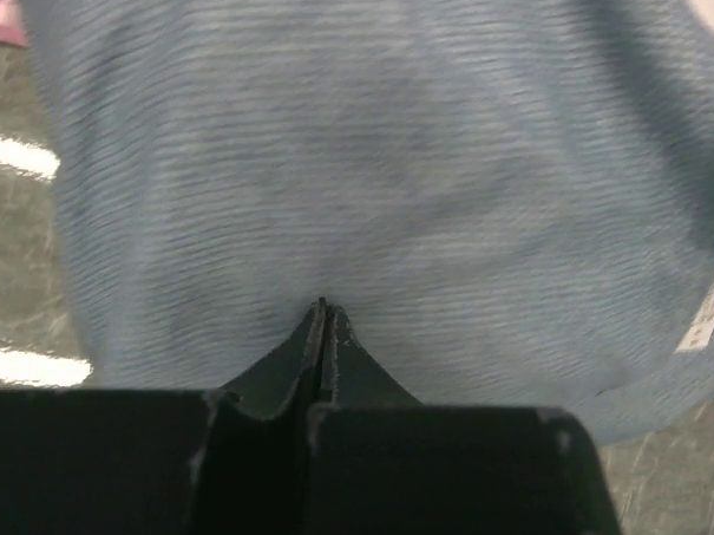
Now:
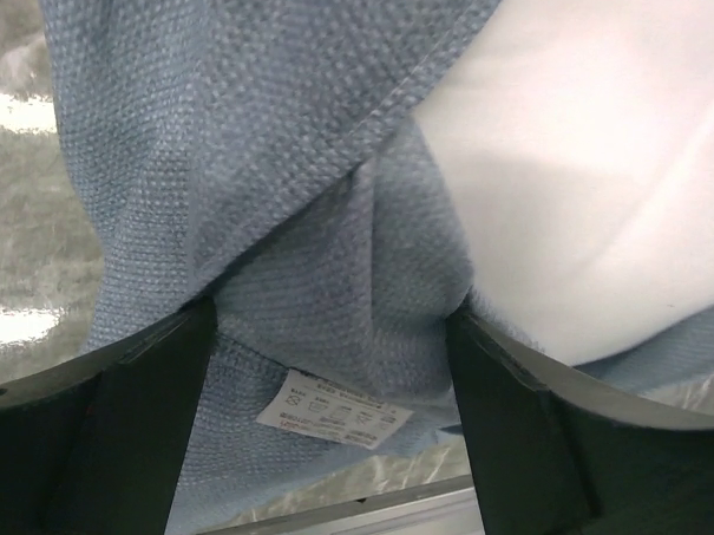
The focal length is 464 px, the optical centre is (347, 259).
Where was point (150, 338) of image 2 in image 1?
on the gripper
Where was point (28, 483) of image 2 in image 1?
on the gripper
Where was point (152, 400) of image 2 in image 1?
on the gripper
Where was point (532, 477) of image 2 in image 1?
on the gripper
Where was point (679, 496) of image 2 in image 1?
on the gripper
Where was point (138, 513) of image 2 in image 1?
on the gripper
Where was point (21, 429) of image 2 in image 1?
on the gripper
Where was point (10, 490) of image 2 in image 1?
on the gripper
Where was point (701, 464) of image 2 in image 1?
on the gripper
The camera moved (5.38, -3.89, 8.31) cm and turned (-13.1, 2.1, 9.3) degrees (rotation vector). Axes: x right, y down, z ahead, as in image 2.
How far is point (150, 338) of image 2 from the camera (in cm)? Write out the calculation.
Same point in image 1: it moves with the camera, so can't triangulate
Depth ≈ 11.1 cm
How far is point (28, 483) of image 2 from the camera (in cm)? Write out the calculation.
Same point in image 1: it moves with the camera, so can't triangulate
Depth ≈ 6.7 cm
